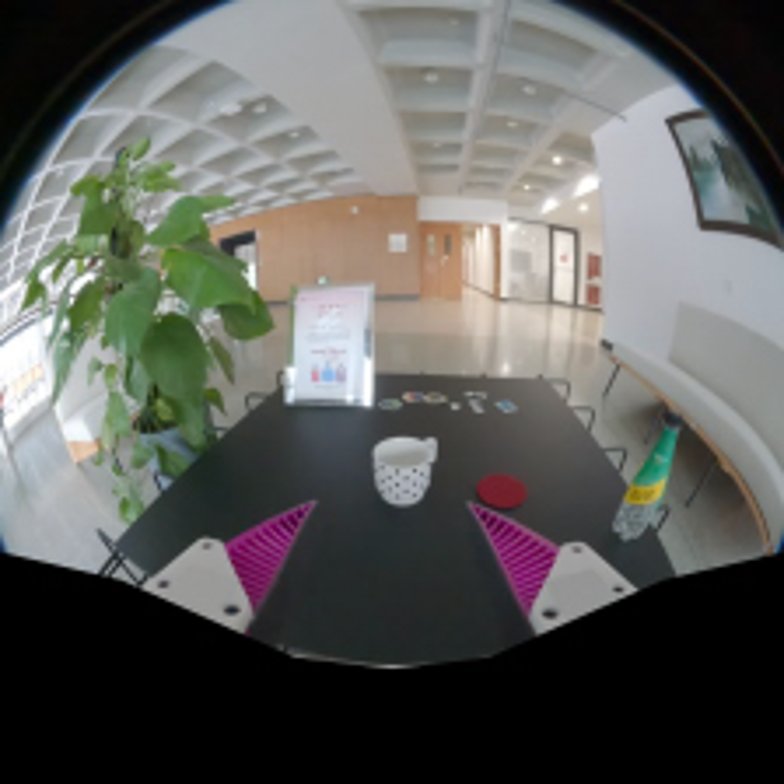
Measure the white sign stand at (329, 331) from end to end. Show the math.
Real span ≈ 30.9 cm
Endpoints: (329, 288), (329, 400)
Apparent span = 400 - 288 = 112 px
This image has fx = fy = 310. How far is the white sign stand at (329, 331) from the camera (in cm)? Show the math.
Distance from the camera = focal length * real span / apparent span = 310 * 30.9 / 112 = 85.5 cm
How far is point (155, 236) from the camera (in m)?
0.45
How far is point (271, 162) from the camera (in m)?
3.79
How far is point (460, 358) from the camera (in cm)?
307.6
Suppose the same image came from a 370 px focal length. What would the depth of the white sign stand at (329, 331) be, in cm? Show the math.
Distance from the camera = focal length * real span / apparent span = 370 * 30.9 / 112 = 102.1 cm
